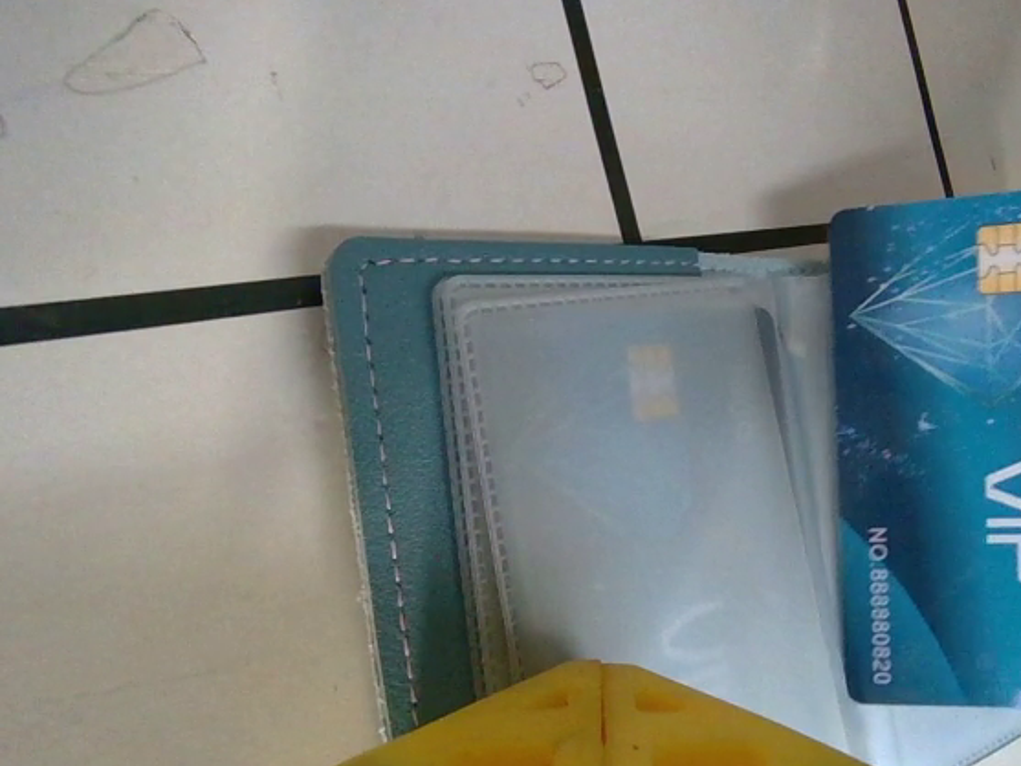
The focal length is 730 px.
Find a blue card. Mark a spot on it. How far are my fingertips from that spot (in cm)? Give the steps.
Where the fingertips would meet: pixel (594, 702), depth ≈ 9.4 cm
Blue card: pixel (1009, 448), depth ≈ 11.7 cm
Forward = object depth − fingertip depth = 11.7 − 9.4 = 2.3 cm
Right of the fingertips ≈ 6.8 cm
Down from the fingertips ≈ -3.3 cm
Distance = √(forward² + right² + down²) = √(2.3² + 6.8² + (-3.3)²) = 7.9 cm
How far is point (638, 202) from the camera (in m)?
0.121
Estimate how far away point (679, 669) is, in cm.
10.4
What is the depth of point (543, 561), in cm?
9.4
